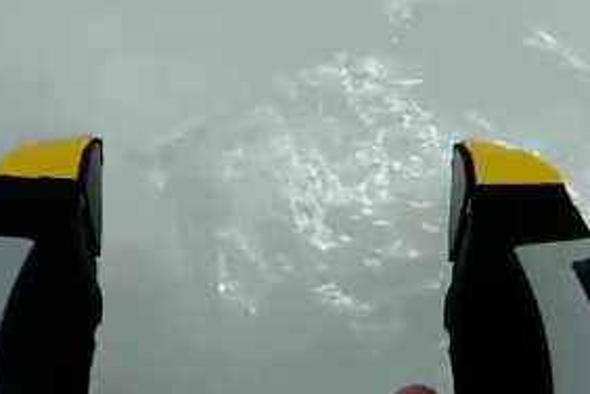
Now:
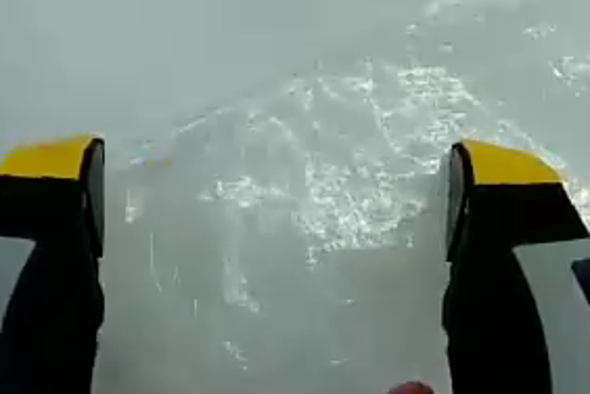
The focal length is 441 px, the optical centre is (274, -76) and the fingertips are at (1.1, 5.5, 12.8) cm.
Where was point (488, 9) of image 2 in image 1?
[463, 14]
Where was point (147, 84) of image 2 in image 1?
[151, 106]
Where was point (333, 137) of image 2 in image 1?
[325, 142]
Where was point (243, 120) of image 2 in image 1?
[235, 129]
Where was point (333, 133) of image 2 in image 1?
[325, 138]
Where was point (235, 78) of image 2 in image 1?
[229, 93]
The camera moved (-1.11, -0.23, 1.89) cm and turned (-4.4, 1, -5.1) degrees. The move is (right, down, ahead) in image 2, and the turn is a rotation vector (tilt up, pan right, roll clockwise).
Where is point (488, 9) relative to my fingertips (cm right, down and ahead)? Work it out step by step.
Same point in image 1: (463, 14)
Lens distortion: too large to triangulate
Depth ≈ 16.7 cm
Right of the camera ≈ 9.0 cm
Down from the camera ≈ 3.5 cm
Offset = (right, down, depth) − fingertips = (9.0, 3.5, 16.7) − (1.1, 5.5, 12.8) = (7.9, -2.0, 3.9) cm
Between the fingers? no
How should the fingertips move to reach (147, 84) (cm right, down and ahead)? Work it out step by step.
Same point in image 1: (151, 106)
Lens distortion: too large to triangulate
Depth ≈ 15.6 cm
Right of the camera ≈ -4.9 cm
Down from the camera ≈ 6.1 cm
Offset = (right, down, depth) − fingertips = (-4.9, 6.1, 15.6) − (1.1, 5.5, 12.8) = (-6.0, 0.6, 2.8) cm
Between the fingers? no
